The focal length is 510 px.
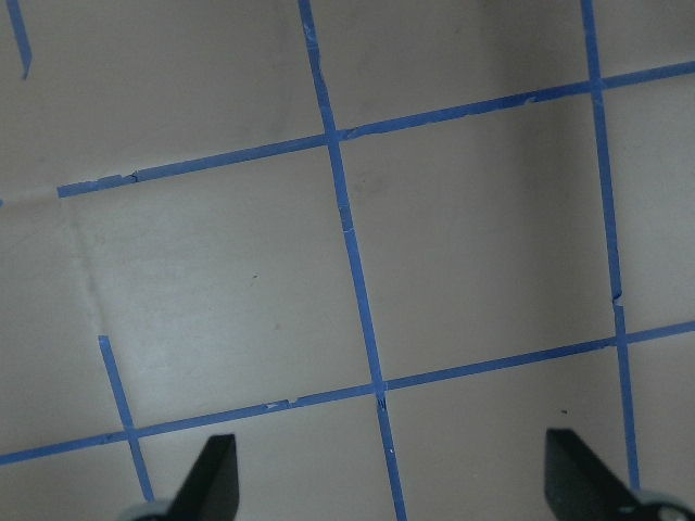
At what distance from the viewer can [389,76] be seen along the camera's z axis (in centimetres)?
43.8

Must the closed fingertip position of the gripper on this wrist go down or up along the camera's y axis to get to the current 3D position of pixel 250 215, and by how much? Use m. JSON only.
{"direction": "up", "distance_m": 0.098}

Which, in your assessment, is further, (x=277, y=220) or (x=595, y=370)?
(x=595, y=370)

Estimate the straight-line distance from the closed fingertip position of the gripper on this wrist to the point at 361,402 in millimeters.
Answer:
339

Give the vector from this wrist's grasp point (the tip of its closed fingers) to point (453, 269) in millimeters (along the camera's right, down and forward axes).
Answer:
(84, -49, 308)

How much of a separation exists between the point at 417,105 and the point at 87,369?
39.1 cm

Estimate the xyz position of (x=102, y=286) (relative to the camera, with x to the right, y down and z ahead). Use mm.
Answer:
(-227, 23, 464)

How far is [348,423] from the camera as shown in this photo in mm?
493

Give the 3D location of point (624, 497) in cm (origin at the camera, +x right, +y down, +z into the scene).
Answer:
(6.0, 5.2, 11.0)

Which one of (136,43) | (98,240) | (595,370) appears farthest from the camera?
(595,370)

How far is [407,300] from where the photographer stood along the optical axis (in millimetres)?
473

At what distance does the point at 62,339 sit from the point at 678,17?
62.3 centimetres

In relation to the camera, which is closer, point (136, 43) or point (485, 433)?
point (136, 43)

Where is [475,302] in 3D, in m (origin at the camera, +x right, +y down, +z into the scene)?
(0.118, 0.039, 0.474)

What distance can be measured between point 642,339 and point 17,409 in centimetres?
60.4

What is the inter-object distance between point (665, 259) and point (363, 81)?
0.324 m

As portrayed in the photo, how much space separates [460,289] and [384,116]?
172mm

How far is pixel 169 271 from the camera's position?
0.463m

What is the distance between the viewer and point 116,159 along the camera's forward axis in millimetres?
445

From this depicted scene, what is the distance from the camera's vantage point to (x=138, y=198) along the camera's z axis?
1.481 feet

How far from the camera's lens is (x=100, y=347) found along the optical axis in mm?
474

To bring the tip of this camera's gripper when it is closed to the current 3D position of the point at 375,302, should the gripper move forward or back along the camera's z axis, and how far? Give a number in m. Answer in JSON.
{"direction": "forward", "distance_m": 0.312}

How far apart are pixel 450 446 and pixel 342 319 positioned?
168mm

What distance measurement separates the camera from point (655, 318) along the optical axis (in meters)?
0.481

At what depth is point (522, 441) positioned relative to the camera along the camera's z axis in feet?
1.640

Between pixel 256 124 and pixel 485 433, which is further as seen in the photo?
pixel 485 433

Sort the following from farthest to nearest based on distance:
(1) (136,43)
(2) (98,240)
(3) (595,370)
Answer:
1. (3) (595,370)
2. (2) (98,240)
3. (1) (136,43)
